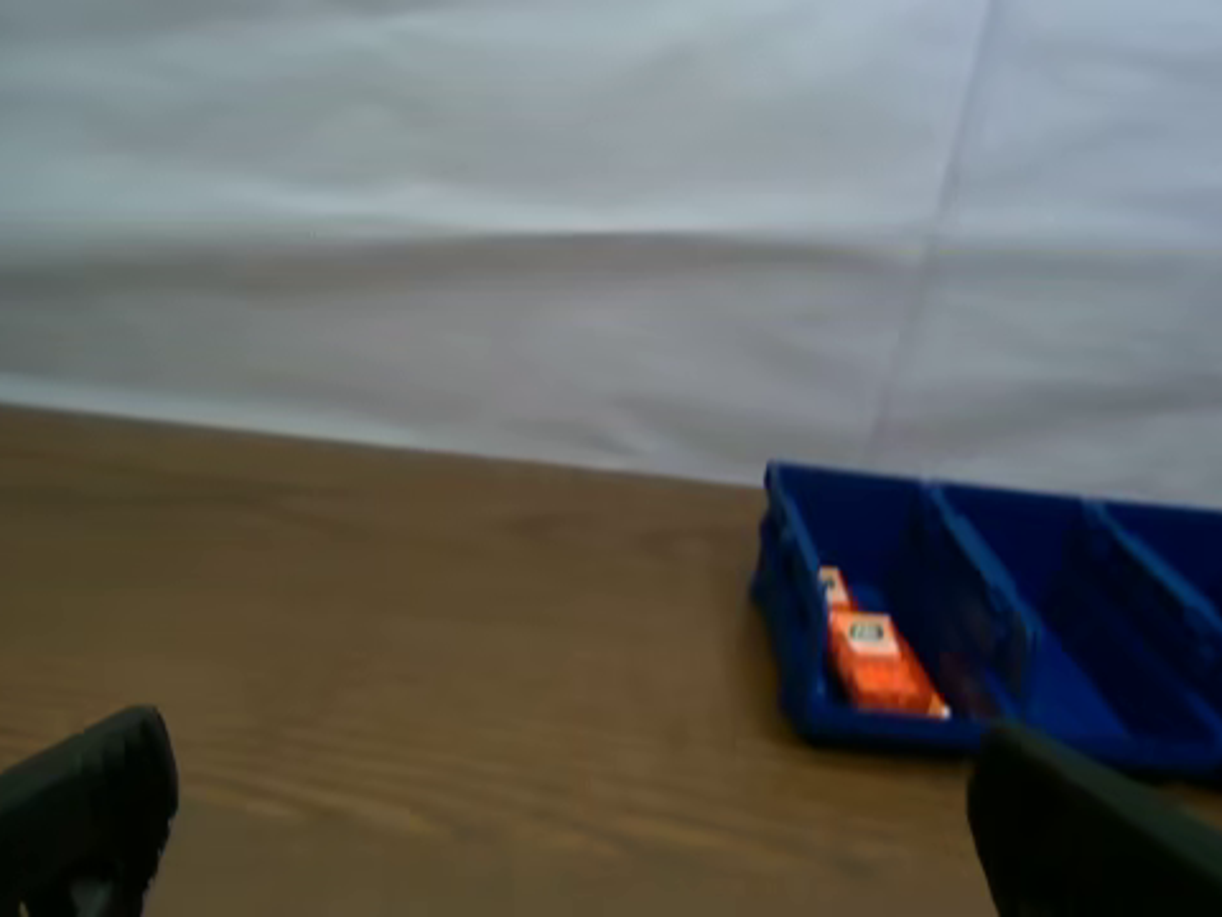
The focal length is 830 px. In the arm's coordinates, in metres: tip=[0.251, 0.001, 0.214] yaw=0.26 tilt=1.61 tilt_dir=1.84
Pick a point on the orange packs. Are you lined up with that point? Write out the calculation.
Orange packs: pixel (874, 653)
Spot straight below the gripper: below the image
Error right in the image ≈ 0.164 m
Error up in the image ≈ 0.279 m
Image right, in the arm's axes = (cos(yaw), sin(yaw)) = (cos(0.26), sin(0.26)) = (0.966, 0.257)
Image up, in the arm's axes = (-sin(yaw), cos(yaw)) = (-0.257, 0.966)
Move = error right * image right + error up * image up = 0.164 * (0.966, 0.257) + 0.279 * (-0.257, 0.966) = (0.087, 0.312) m
Goal = tip + move = (0.251, 0.001) + (0.087, 0.312) = (0.338, 0.313) m
Distance to move = sqrt(0.087^2 + 0.312^2) = 0.324 m
Lined up (within 0.02 m)? 0.324 >= 0.02, so no
